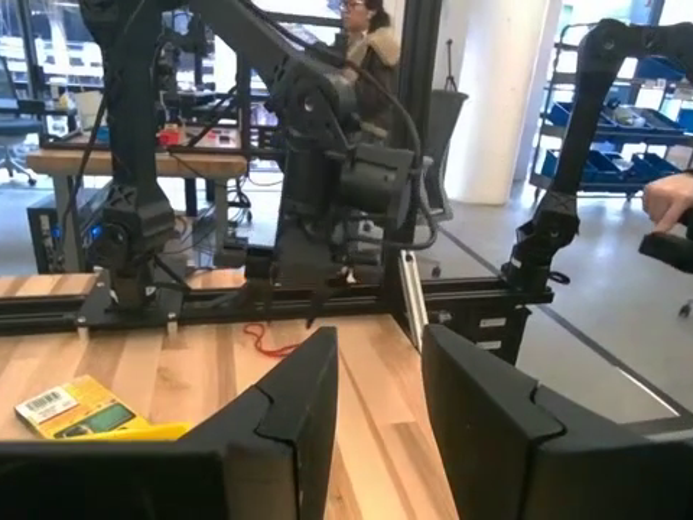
The 3D distance between point column 464, row 367 and point column 166, row 380 comes to 0.50 m.
Point column 481, row 205 has a depth from the camera of 4.52 m.
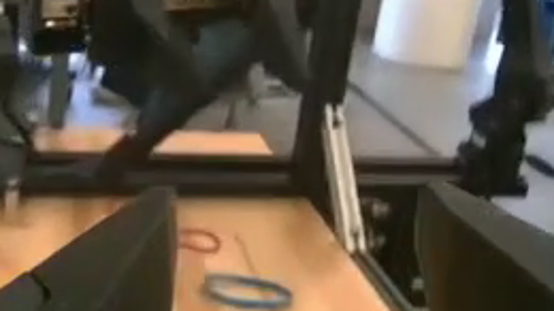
The 3D distance between point column 297, row 301 and point column 371, row 307 comes to 0.06 m.
Point column 437, row 286 has a depth from the camera of 0.10 m.
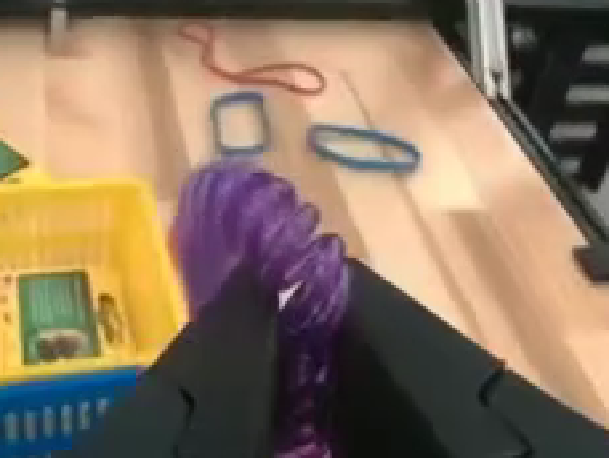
The 3D distance between point column 166, row 448 and point column 538, row 99 comes to 0.78 m.
Point column 105, row 198 has a depth from the camera of 0.42 m.
